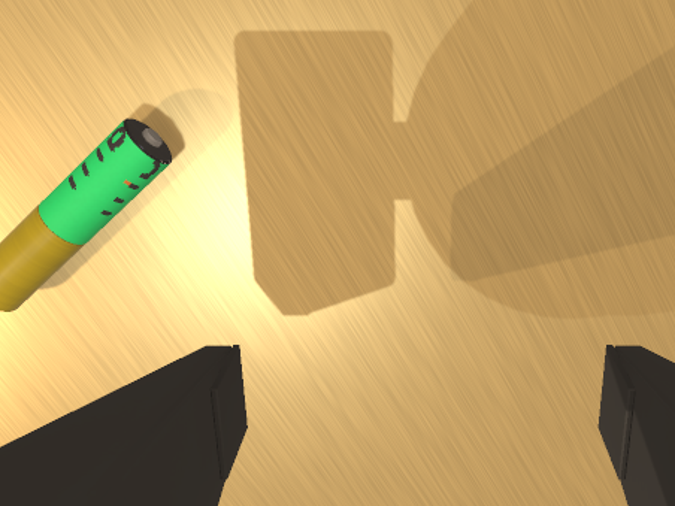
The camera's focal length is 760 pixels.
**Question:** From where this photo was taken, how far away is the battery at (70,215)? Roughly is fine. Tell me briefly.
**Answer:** Somewhere near 0.14 meters.

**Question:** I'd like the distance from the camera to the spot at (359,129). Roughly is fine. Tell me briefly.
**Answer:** 0.14 meters or so.

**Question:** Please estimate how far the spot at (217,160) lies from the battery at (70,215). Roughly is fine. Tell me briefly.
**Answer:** Close to 0.03 meters.

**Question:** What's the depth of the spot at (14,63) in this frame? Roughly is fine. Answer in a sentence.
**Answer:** The depth is 0.14 meters.

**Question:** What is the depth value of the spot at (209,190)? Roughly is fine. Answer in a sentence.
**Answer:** The depth is 0.15 meters.

